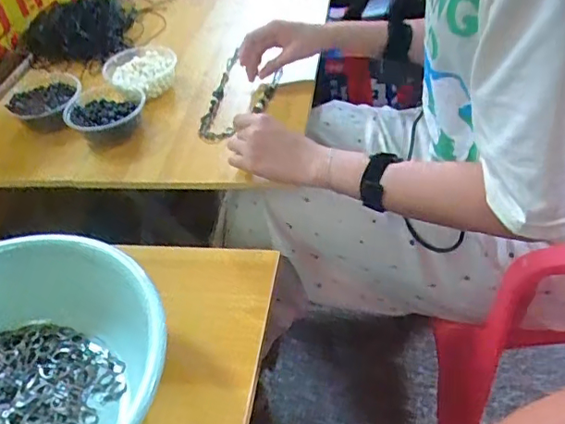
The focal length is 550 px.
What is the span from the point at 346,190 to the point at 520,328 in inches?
11.72

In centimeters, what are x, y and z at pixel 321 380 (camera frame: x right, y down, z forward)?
(7.5, 32.3, 106.3)

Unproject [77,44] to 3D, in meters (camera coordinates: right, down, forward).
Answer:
(-0.374, -0.304, 1.004)

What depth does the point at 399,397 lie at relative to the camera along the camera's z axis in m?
1.03

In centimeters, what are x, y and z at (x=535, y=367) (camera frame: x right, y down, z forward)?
(46.7, 28.7, 101.7)

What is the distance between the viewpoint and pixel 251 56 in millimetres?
810

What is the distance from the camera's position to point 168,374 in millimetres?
539

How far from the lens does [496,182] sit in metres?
0.51

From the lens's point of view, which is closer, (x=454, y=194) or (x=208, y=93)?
(x=454, y=194)

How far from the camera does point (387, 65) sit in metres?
0.89

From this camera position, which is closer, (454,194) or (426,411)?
(454,194)

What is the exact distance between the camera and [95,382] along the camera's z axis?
0.53 meters

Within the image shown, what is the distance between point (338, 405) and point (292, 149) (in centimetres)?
59.1

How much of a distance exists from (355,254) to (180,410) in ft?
0.99

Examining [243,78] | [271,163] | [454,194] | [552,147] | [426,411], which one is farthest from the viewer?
[426,411]

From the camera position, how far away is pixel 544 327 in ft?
2.26

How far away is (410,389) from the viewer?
1036 mm

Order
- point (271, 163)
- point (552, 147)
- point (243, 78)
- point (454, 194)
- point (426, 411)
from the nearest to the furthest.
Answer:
point (552, 147)
point (454, 194)
point (271, 163)
point (243, 78)
point (426, 411)

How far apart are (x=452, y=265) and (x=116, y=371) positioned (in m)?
0.40

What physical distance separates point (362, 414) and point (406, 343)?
0.527 feet

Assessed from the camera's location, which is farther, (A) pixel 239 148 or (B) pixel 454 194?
(A) pixel 239 148

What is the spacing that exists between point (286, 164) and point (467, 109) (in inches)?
8.24

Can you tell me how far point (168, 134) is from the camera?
77.0 cm
